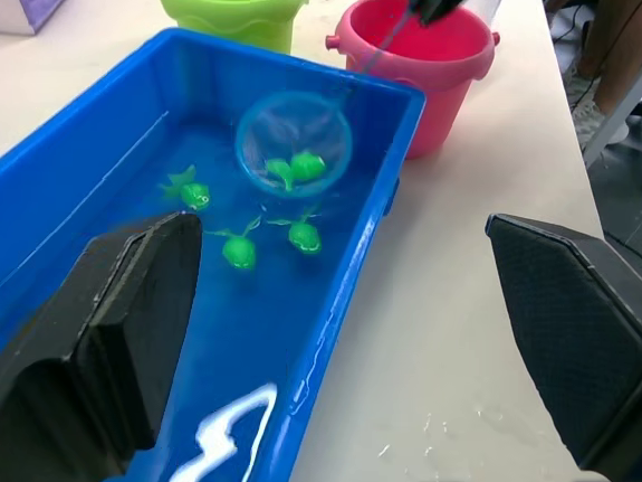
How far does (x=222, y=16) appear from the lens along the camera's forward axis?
0.312 metres

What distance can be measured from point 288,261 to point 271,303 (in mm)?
31

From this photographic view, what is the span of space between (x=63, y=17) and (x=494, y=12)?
447mm

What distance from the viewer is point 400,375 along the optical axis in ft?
0.780

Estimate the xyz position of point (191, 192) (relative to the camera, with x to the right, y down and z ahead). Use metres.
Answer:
(-0.085, -0.031, 0.285)

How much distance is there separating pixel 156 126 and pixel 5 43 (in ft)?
0.861

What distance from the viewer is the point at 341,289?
0.188 meters

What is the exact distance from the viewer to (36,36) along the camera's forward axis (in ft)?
1.485

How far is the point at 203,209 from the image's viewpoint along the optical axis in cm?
29.0

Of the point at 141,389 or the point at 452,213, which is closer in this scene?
the point at 141,389

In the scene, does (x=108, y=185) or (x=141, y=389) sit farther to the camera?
(x=108, y=185)

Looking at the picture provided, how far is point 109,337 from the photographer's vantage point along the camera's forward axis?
5.7cm

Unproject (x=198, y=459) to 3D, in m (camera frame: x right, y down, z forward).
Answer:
(-0.056, 0.098, 0.195)

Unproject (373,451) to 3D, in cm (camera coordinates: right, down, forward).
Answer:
(2.5, 10.3, 21.2)

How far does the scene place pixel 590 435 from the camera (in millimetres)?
66

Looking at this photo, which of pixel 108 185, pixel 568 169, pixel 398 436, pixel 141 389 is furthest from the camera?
pixel 568 169

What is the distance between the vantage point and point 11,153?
219mm

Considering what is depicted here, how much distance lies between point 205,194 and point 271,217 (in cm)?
4.6

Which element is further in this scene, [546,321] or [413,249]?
[413,249]

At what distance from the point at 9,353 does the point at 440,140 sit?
33.1 cm

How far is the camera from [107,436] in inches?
2.43

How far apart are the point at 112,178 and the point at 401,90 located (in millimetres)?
197

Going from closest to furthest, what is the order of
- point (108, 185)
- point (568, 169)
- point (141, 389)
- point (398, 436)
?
point (141, 389), point (398, 436), point (108, 185), point (568, 169)
